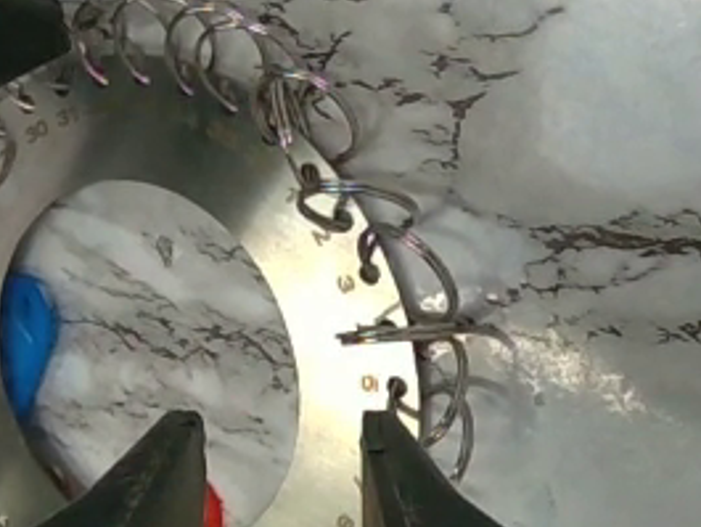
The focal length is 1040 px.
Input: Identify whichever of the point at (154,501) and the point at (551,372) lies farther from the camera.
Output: point at (551,372)
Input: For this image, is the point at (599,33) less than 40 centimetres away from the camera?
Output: yes
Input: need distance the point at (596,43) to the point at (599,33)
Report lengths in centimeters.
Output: 0.2
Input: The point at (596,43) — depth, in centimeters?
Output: 17.5
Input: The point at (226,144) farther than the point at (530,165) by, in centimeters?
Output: 3.0
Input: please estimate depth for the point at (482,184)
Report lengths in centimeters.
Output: 18.9
